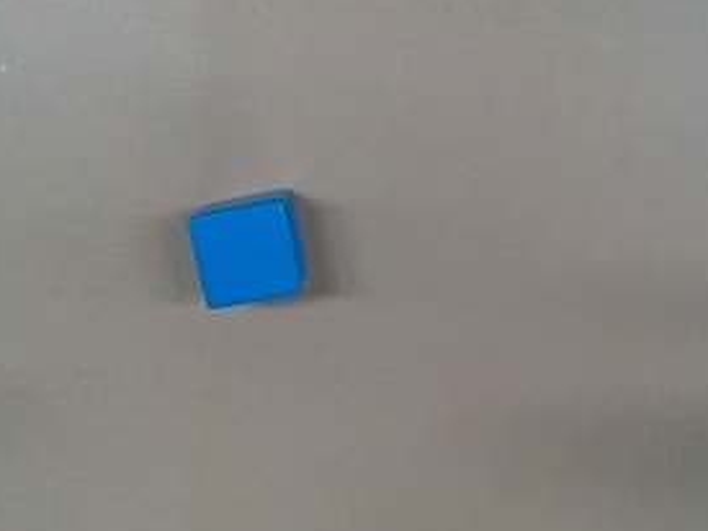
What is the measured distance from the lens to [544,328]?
0.552m

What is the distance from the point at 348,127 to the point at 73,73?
5.93 inches

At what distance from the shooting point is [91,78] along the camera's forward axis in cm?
53.3

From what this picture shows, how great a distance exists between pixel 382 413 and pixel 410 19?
0.218 metres

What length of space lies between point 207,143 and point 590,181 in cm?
20.8

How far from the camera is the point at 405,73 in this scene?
0.527 m

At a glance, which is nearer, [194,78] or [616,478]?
[194,78]

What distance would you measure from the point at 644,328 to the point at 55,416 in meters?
0.336

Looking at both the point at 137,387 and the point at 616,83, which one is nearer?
the point at 616,83

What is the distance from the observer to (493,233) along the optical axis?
54.3 cm

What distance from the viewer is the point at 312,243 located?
547 mm

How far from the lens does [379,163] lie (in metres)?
0.537

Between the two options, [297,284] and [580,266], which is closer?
[297,284]

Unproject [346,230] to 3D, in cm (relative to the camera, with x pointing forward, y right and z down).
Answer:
(54.5, -0.4, -1.9)

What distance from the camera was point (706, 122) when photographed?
52.7 cm

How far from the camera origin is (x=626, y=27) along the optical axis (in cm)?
51.9

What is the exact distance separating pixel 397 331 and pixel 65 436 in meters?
0.200

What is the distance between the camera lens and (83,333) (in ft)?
1.844

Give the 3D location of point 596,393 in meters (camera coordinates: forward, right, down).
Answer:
(0.559, 0.135, 0.071)

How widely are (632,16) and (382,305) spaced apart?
203 millimetres

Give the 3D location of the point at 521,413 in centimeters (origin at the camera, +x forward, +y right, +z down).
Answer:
(56.3, 9.4, 8.3)
